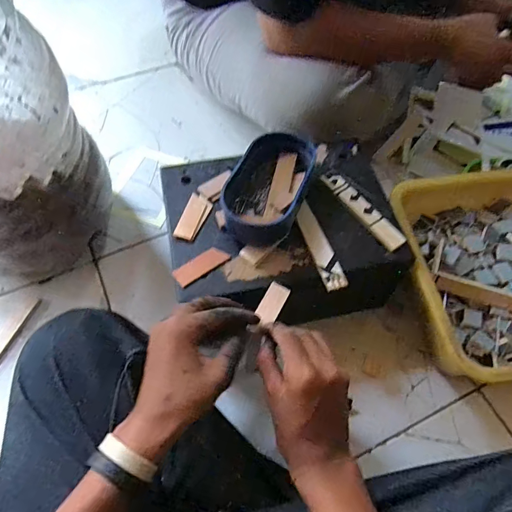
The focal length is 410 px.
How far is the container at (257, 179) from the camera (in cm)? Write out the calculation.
Endpoints: (291, 134), (243, 245)
True size: about 14.5 cm
Apparent size = sqrt((291 - 243)^2 + (245 - 134)^2) = 121 px
Depth = focal length * true size / apparent size = 410 * 14.5 / 121 = 49.1 cm
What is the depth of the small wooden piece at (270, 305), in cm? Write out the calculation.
Endpoints: (282, 285), (261, 324)
True size: about 4.7 cm
Apparent size = sqrt((282 - 261)^2 + (324 - 285)^2) = 44 px
Depth = focal length * true size / apparent size = 410 * 4.7 / 44 = 43.8 cm
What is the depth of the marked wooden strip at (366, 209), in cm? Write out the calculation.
Endpoints: (329, 173), (400, 247)
True size: about 12.6 cm
Apparent size = sqrt((400 - 329)^2 + (247 - 173)^2) = 103 px
Depth = focal length * true size / apparent size = 410 * 12.6 / 103 = 50.2 cm
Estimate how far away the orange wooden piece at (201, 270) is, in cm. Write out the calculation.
Endpoints: (176, 281), (224, 251)
True size: about 6.3 cm
Apparent size = sqrt((224 - 176)^2 + (281 - 251)^2) = 57 px
Depth = focal length * true size / apparent size = 410 * 6.3 / 57 = 45.3 cm
